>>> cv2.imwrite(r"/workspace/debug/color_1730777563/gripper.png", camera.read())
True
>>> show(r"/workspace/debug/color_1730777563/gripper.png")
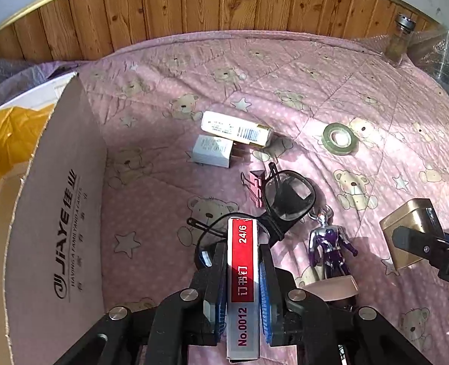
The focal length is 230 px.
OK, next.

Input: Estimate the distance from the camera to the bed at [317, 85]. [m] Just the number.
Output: 0.381
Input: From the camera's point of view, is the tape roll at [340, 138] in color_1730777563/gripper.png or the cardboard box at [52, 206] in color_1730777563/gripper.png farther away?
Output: tape roll
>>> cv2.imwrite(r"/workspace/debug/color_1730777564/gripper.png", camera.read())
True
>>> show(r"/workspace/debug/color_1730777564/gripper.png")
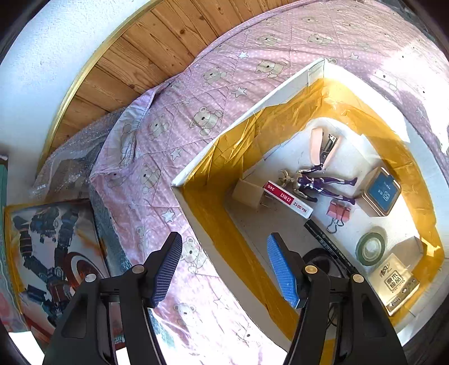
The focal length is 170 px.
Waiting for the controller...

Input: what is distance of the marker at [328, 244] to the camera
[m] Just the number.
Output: 0.190
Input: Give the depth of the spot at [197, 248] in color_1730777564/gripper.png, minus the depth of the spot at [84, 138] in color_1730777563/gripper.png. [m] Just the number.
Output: 0.081
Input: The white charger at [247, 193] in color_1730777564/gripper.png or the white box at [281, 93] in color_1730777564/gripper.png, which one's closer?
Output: white box
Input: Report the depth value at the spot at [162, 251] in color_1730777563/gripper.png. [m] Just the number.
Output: 0.208
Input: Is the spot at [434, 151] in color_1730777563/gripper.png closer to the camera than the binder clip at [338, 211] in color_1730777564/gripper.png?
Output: no
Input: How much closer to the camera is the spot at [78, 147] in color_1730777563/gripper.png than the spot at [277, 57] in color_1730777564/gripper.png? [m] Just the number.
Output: 0.090
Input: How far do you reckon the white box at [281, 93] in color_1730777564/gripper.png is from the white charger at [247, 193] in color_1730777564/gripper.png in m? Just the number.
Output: 0.141
